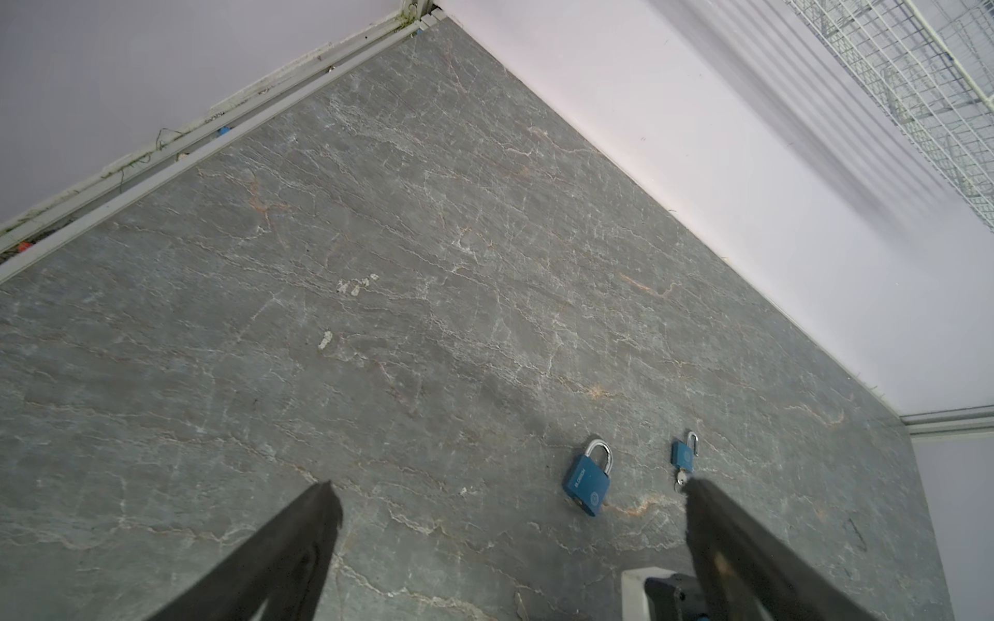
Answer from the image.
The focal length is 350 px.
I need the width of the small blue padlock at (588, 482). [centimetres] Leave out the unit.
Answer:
3.9
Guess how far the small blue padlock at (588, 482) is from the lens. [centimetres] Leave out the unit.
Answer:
32.4
